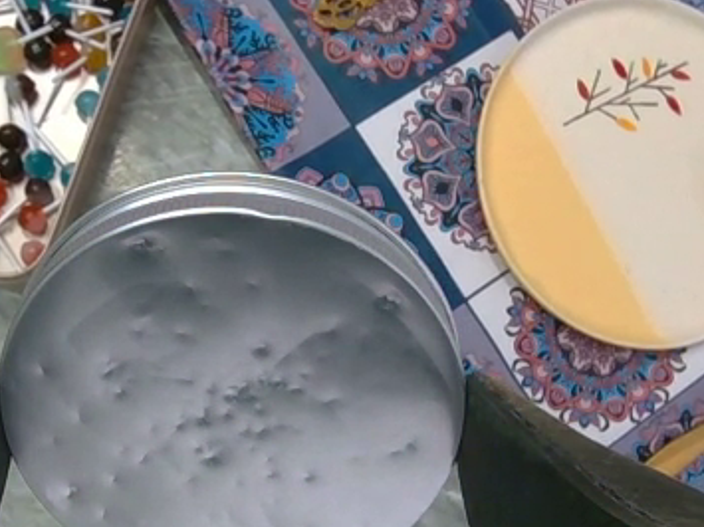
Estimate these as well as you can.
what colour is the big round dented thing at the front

It's silvery grey.

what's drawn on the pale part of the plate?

a twig with small leaves

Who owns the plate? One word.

Unknown

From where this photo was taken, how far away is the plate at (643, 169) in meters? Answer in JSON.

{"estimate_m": 0.479}

